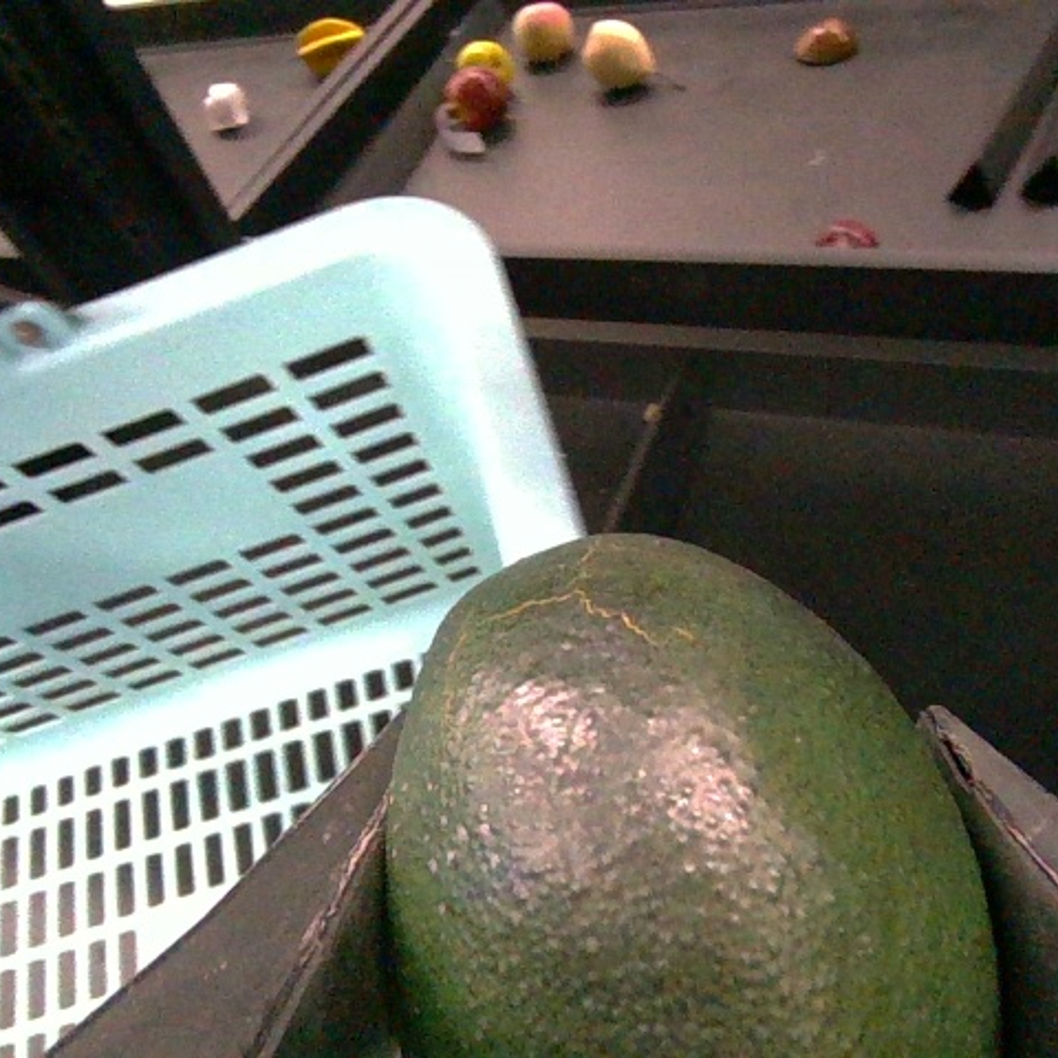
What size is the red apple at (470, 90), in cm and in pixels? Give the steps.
Physical size: about 7.7 cm
Edge pixels: (454, 74), (499, 120)
Size in pixels = sqrt((499 - 454)^2 + (120 - 74)^2) = 64 px
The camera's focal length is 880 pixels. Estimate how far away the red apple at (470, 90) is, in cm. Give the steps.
Depth = focal length * physical size / size in pixels = 880 * 7.7 / 64 = 105.9 cm
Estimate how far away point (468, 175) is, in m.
1.065
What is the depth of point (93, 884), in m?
0.362
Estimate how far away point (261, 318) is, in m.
0.249
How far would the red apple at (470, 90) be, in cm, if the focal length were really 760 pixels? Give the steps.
Depth = focal length * physical size / size in pixels = 760 * 7.7 / 64 = 91.4 cm
